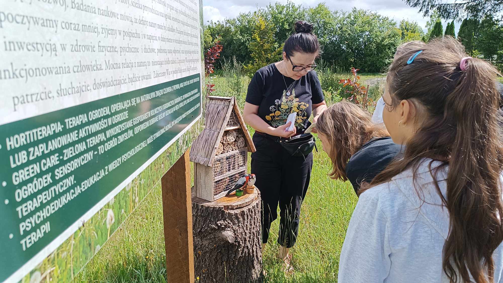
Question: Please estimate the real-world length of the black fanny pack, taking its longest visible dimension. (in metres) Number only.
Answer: 0.34

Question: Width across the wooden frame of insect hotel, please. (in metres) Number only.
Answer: 0.36

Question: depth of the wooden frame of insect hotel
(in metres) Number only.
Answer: 2.49

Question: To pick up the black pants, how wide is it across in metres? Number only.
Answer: 0.33

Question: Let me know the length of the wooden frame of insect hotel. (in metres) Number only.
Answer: 0.61

